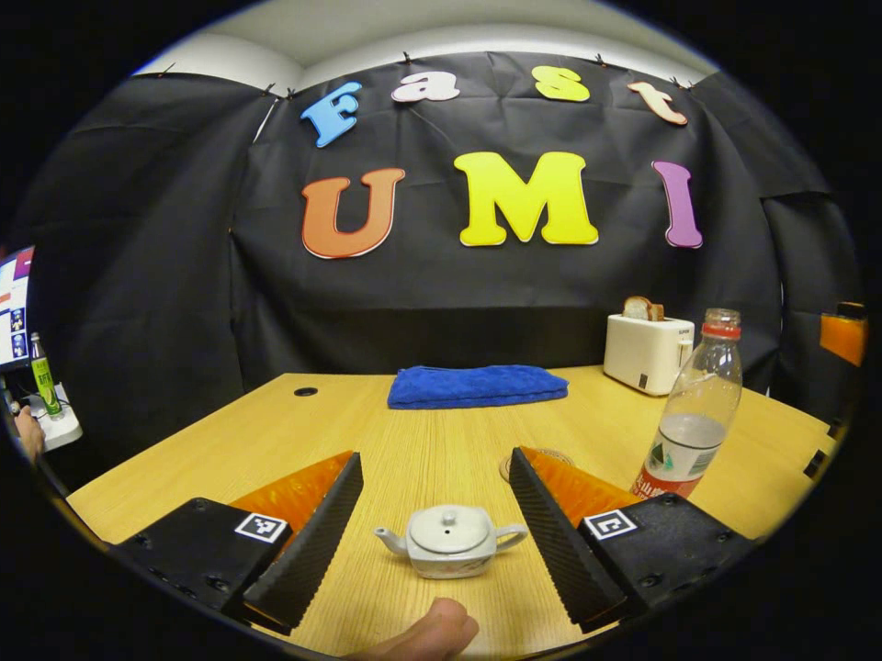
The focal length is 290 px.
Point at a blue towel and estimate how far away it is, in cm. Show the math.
Position in the image: (501, 384)
Endpoints: (391, 388), (567, 386)
Apparent size = sqrt((567 - 391)^2 + (388 - 386)^2) = 176 px
True size ≈ 32.9 cm
Distance = focal length * true size / apparent size = 290 * 32.9 / 176 = 54.2 cm
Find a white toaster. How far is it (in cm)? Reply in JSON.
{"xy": [648, 345], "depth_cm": 45.4}
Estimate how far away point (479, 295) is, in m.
0.658
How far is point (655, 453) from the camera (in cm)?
14.2
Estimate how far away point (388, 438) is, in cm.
39.1
